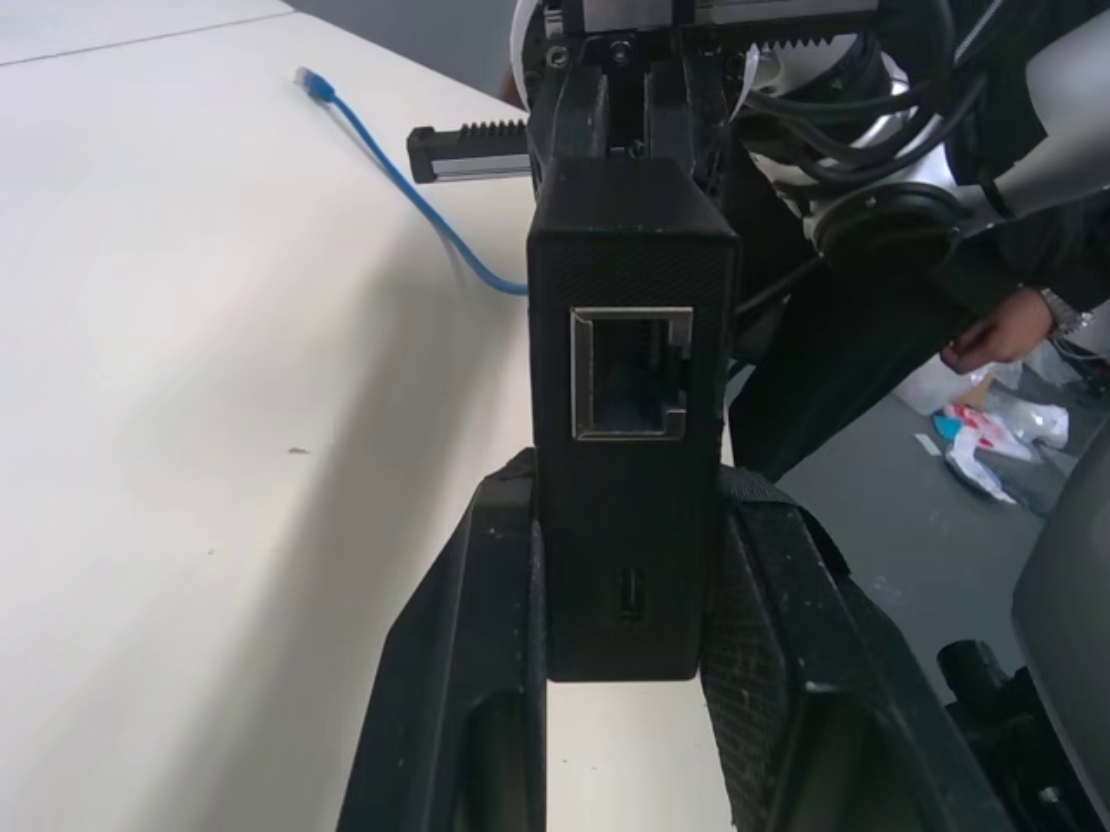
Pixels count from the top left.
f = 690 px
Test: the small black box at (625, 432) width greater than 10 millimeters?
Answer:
Yes.
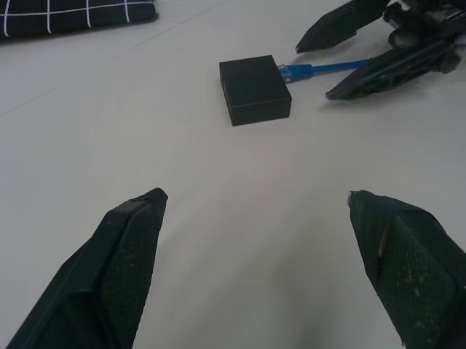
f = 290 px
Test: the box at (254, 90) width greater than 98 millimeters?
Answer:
No.
